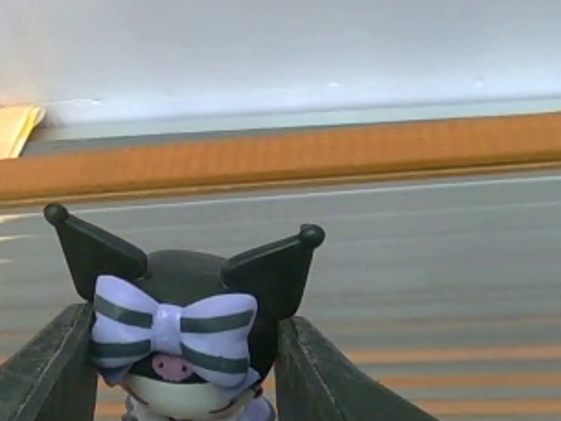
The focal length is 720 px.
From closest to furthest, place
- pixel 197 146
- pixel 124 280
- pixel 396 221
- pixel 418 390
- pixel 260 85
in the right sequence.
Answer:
pixel 124 280
pixel 418 390
pixel 396 221
pixel 197 146
pixel 260 85

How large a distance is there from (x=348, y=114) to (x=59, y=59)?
0.695 feet

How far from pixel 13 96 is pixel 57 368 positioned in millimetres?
490

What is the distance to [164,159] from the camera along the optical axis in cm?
23.1

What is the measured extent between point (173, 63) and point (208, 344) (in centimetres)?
41.5

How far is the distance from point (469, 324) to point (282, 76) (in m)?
0.346

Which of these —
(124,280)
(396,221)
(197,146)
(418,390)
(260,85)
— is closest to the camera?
(124,280)

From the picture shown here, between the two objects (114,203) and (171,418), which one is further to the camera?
(114,203)

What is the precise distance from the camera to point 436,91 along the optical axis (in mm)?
513

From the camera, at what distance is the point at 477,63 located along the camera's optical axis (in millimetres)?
497

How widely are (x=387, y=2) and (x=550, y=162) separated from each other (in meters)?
0.280

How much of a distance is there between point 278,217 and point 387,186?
3.3 centimetres

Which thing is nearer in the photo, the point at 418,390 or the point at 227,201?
the point at 418,390

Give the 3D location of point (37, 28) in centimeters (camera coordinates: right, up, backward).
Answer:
(-17.1, 12.9, -49.8)

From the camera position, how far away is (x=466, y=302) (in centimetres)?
19.9

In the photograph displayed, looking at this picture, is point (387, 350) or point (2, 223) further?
point (2, 223)

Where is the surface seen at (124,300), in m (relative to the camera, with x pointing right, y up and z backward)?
(-0.028, -0.016, -0.124)

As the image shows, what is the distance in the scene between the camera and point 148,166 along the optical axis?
0.752 feet

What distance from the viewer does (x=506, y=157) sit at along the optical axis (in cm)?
21.5

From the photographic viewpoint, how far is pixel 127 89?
1.741ft

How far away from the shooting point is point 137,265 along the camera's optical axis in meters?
0.130

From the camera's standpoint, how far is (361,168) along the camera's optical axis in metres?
0.220

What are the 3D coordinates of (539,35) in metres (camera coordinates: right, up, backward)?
(0.162, 0.110, -0.480)
